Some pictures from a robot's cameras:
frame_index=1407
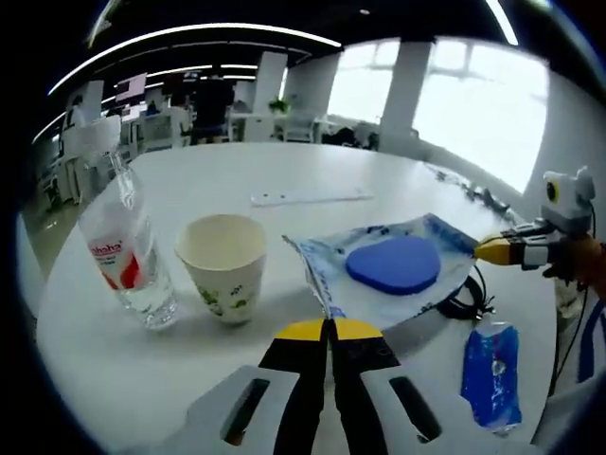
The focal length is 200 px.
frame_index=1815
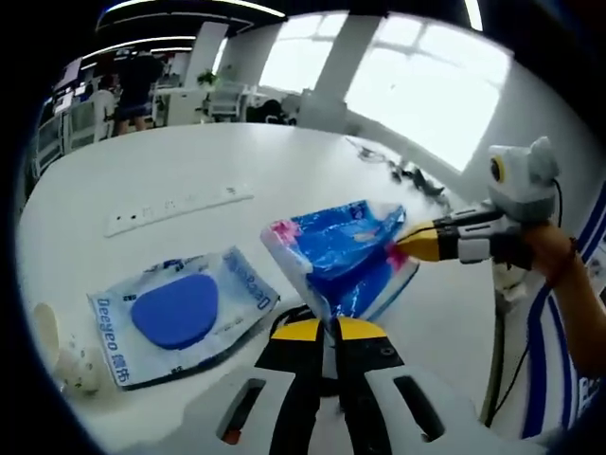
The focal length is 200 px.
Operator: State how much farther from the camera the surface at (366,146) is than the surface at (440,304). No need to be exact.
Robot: 0.90 m
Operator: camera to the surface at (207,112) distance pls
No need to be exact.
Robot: 2.14 m
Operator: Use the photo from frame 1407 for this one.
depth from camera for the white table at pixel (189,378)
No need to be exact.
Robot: 0.10 m
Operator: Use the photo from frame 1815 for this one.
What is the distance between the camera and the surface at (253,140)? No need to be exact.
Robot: 0.62 m
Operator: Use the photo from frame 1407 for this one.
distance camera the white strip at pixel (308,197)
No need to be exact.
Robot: 0.40 m
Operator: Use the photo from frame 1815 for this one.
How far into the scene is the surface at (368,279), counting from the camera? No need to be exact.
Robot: 0.16 m
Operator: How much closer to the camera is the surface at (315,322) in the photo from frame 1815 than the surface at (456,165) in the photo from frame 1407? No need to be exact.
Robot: 1.84 m
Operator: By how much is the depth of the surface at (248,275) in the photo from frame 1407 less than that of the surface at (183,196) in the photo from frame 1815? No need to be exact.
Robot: 0.17 m
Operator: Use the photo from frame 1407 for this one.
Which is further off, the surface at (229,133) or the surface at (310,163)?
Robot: the surface at (229,133)
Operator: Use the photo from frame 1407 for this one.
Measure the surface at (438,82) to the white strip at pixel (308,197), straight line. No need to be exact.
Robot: 2.84 m
